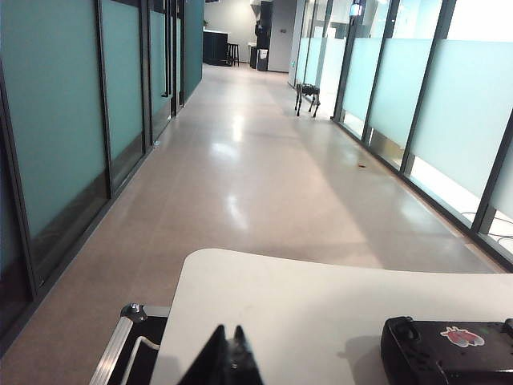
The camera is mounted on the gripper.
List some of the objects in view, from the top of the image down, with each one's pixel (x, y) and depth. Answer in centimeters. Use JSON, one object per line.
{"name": "black counter", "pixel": [215, 42], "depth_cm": 656.6}
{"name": "black bar stool", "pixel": [232, 49], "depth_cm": 669.1}
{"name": "black trash bin", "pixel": [262, 54], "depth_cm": 666.9}
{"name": "black quadruped robot", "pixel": [413, 352], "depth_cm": 40.7}

